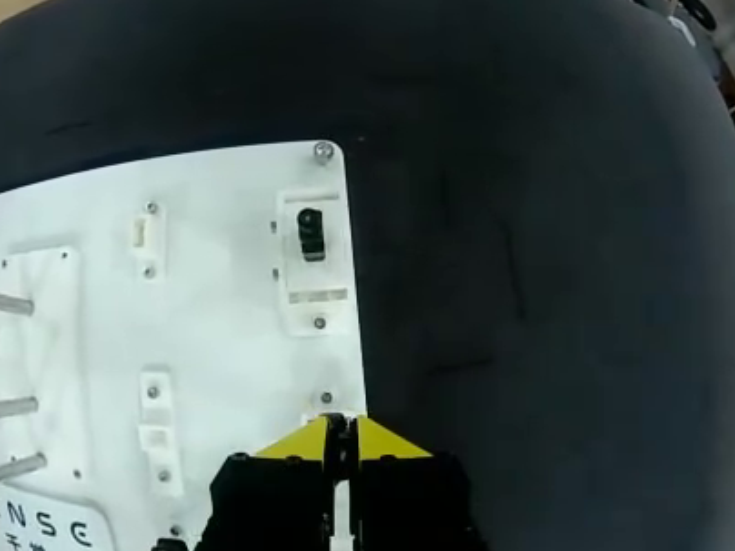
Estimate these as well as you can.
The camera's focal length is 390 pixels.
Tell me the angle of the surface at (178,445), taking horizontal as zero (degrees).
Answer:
Approx. 6°
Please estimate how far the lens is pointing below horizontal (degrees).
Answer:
Approx. 78°
